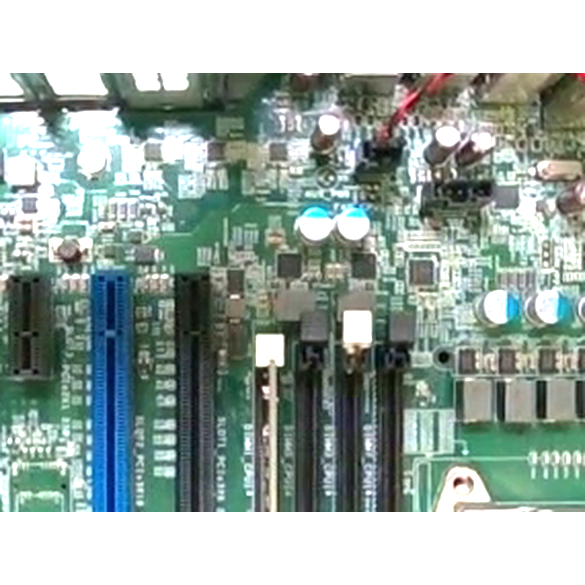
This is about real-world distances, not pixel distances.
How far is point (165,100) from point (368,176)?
5.4 cm

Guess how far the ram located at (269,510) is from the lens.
19.9 cm

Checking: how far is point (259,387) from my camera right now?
20.1 cm

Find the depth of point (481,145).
20.1 cm

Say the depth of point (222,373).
20.3 cm

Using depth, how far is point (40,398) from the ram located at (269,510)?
6.5 cm

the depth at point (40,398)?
19.9 cm

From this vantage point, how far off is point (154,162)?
20.8 cm

